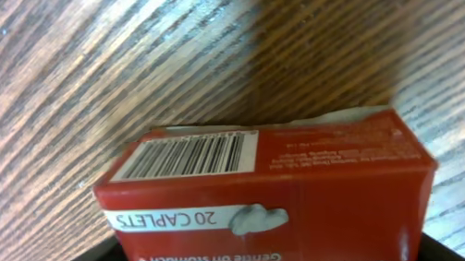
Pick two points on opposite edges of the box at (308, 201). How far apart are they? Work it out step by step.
Physical span ≈ 6.8 cm
Edges: (98, 201), (428, 201)
Span in pixels = 428 − 98 = 330 px
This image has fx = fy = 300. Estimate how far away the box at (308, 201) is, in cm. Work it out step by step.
Distance from the camera = focal length × physical span ÷ span in pixels = 300 × 6.8 ÷ 330 = 6.2 cm
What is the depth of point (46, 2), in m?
0.072
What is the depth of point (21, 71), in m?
0.080
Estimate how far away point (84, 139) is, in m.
0.091
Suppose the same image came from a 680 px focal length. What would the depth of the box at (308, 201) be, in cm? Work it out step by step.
Distance from the camera = focal length × physical span ÷ span in pixels = 680 × 6.8 ÷ 330 = 14.0 cm
